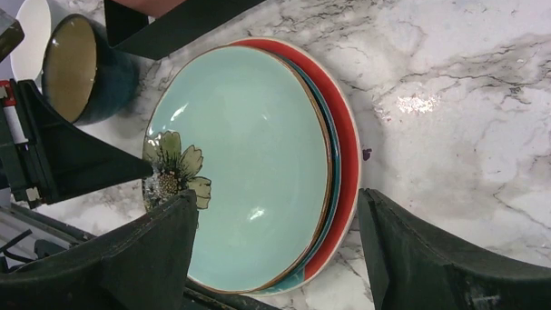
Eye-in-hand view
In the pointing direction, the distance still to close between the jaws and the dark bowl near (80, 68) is 23.3 centimeters.
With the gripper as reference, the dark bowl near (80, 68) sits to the left.
